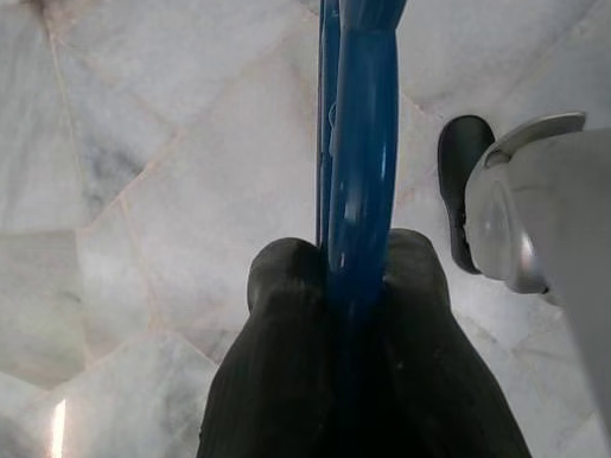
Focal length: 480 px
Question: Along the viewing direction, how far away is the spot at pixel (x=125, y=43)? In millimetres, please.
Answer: Roughly 617 millimetres.

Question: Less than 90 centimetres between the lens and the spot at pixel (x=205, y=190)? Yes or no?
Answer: Yes.

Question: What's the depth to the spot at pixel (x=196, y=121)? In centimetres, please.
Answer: Roughly 61.9 centimetres.

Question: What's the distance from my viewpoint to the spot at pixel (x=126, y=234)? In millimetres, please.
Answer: Roughly 664 millimetres.

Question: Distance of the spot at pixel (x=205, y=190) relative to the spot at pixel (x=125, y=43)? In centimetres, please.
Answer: Roughly 21.4 centimetres.

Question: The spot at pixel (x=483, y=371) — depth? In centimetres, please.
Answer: Roughly 6.2 centimetres.

